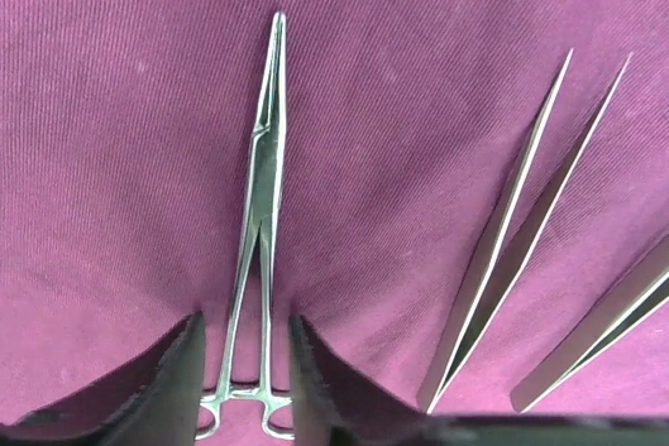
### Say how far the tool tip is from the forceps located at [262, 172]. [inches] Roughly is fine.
~2 inches

